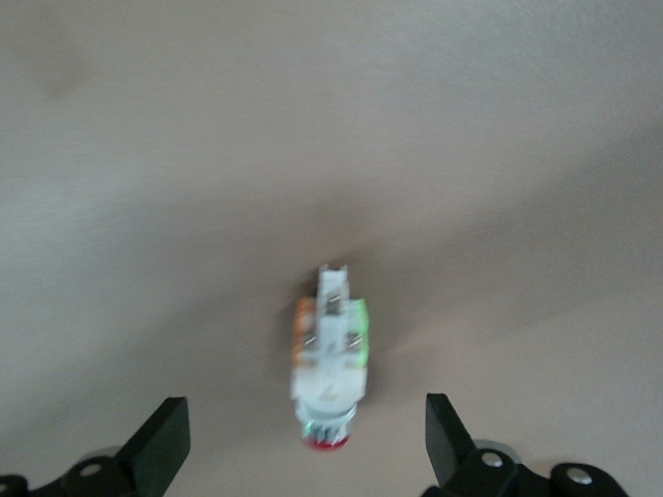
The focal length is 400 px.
Let's figure out how wide the tiny white red-capped button located at column 328, row 363 is. (Unit: cm)

3.3

How long is the tiny white red-capped button located at column 328, row 363, as best you can tell in cm?

8.3

